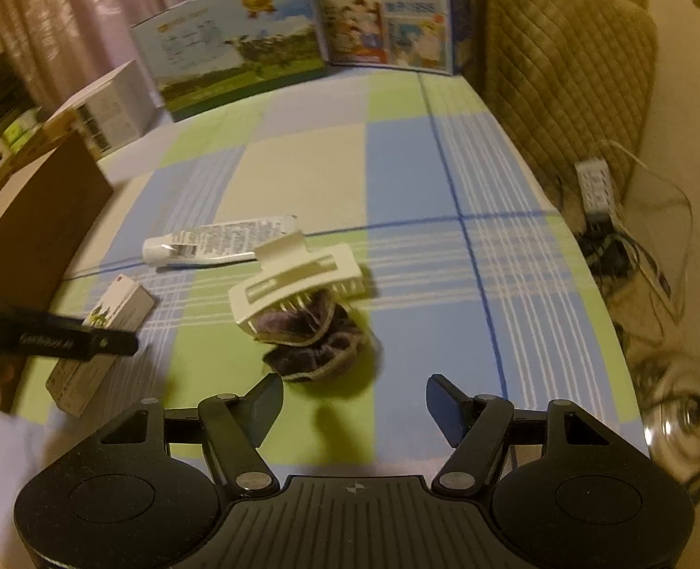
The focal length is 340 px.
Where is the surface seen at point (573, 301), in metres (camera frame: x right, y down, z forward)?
(0.149, 0.010, 0.196)

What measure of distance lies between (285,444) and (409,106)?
37.6cm

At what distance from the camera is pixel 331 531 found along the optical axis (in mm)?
44

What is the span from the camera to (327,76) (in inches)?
18.58

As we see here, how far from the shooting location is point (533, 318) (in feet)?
0.640

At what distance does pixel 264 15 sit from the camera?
14.57 inches

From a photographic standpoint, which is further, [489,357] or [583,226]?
[583,226]

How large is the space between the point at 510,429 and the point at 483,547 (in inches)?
1.77

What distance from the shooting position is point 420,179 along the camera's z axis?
289 millimetres

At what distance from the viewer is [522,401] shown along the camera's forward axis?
167 mm

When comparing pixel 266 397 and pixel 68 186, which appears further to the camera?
pixel 68 186

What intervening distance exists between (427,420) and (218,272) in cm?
19.0

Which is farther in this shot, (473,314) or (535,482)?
(473,314)

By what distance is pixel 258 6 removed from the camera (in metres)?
0.356

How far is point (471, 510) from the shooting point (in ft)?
0.154

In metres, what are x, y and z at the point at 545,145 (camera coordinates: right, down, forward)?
(0.381, -0.276, 0.562)

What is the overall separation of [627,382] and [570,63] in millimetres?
581
